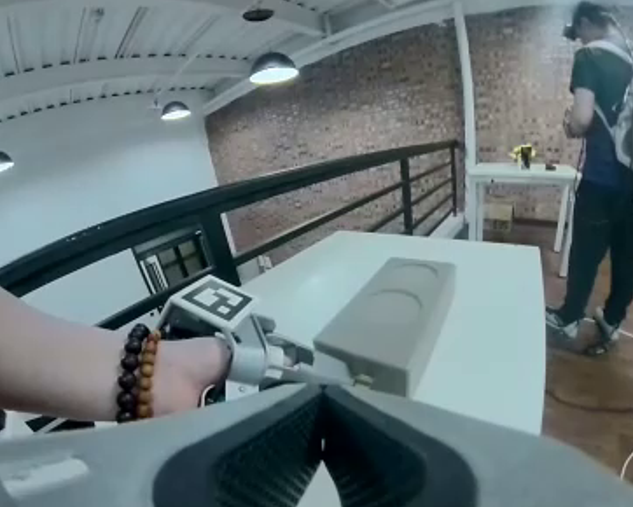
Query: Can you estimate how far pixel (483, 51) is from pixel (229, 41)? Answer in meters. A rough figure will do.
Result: Best guess: 2.6 m.
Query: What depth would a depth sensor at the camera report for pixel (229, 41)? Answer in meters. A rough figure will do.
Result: That's 2.5 m.
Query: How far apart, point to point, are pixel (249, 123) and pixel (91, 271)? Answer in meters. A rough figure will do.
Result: About 3.1 m apart.
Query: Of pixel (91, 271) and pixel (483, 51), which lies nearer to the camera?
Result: Going with pixel (483, 51).
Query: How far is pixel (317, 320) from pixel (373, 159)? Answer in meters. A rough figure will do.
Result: My estimate is 0.9 m.
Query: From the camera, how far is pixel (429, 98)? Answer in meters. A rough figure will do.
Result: It's 2.1 m away.
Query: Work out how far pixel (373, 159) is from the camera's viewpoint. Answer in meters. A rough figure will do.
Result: Its depth is about 1.1 m.
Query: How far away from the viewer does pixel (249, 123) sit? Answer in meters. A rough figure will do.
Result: Maybe 3.6 m.
